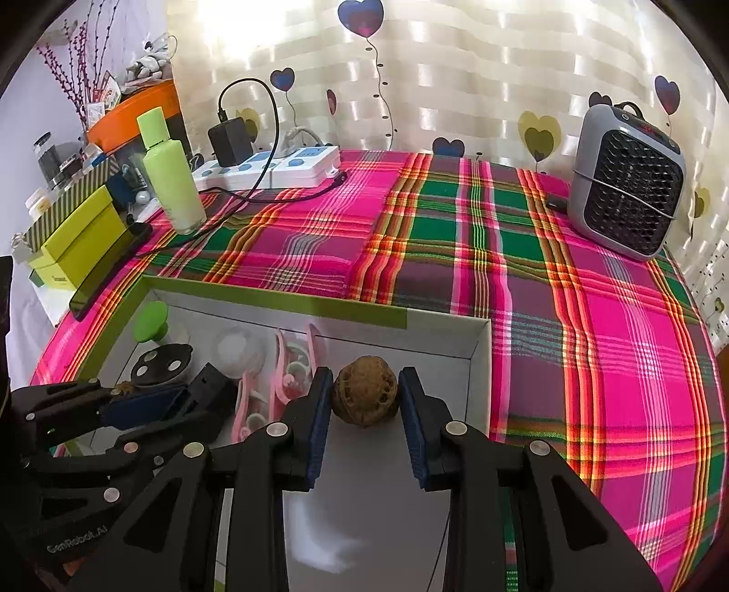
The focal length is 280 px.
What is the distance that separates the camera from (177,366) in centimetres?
13.4

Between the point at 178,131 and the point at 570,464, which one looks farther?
the point at 178,131

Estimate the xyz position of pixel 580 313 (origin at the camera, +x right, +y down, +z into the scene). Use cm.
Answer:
(14.8, 0.5, 14.9)

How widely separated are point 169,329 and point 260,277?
0.079m

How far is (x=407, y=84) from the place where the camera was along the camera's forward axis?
0.284 m

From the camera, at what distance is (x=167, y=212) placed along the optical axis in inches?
9.67

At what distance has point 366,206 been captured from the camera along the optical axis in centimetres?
25.1

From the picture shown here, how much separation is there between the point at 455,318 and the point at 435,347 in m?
0.025

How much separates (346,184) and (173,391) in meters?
0.260

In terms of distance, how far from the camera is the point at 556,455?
0.058 metres

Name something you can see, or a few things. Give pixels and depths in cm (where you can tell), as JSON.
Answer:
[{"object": "walnut", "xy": [365, 397], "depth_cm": 10.0}, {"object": "small grey heater", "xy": [627, 182]}, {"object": "green bottle", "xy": [171, 182], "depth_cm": 22.3}, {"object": "tray", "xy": [479, 364], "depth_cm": 11.7}, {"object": "power strip", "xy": [274, 169], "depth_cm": 28.7}, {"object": "plaid cloth", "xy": [456, 237], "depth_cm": 20.8}]

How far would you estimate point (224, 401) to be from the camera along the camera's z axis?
125 mm

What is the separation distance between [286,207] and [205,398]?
20.7cm

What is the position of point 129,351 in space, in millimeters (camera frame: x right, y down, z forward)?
(-182, 36, 160)

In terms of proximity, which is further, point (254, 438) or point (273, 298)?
point (273, 298)

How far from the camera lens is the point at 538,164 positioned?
0.307 metres

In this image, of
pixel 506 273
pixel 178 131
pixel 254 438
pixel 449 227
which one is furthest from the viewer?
pixel 178 131

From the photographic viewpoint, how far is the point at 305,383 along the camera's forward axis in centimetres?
12.6
